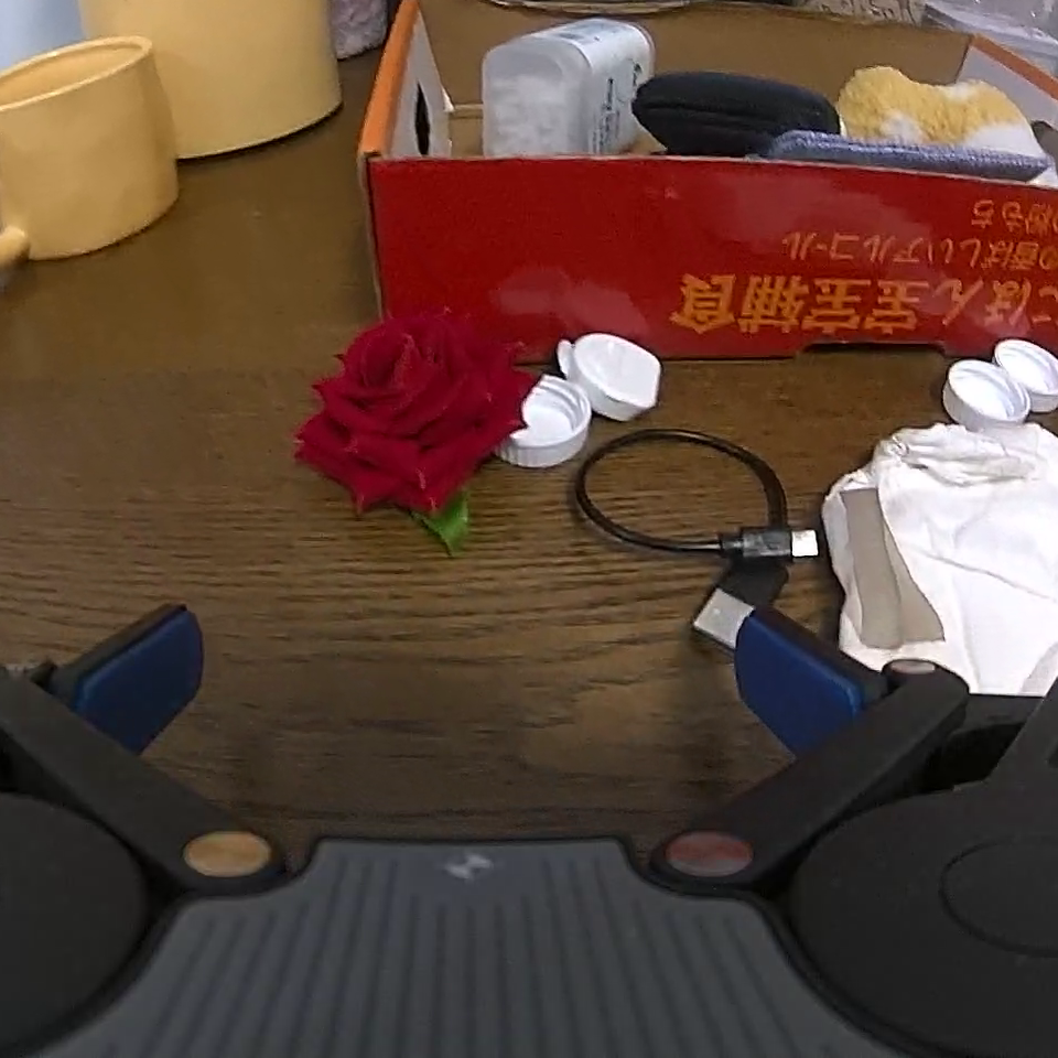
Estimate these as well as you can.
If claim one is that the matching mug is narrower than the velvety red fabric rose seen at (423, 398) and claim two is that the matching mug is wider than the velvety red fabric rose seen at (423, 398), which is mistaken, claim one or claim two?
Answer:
claim one
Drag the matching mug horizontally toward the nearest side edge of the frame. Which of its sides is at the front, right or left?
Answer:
left
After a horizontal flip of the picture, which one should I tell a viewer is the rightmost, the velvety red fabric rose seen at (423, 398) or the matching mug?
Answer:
the matching mug
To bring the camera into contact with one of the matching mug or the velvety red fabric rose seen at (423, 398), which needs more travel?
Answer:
the matching mug
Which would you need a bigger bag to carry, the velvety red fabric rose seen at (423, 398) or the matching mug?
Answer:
the matching mug
